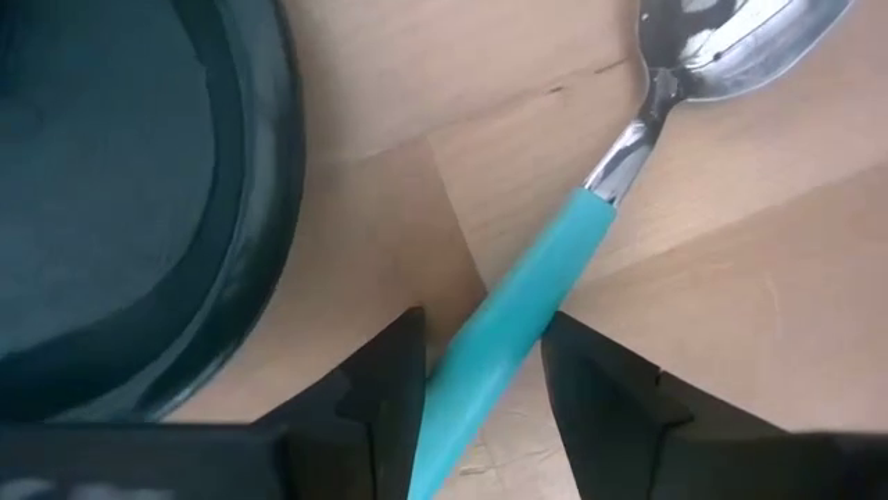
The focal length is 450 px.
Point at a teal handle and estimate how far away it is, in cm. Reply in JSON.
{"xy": [489, 349], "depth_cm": 9.6}
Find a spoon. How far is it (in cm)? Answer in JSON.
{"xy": [719, 43], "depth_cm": 9.1}
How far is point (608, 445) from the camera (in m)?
0.07
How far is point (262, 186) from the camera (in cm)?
8.3
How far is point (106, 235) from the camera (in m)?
0.09
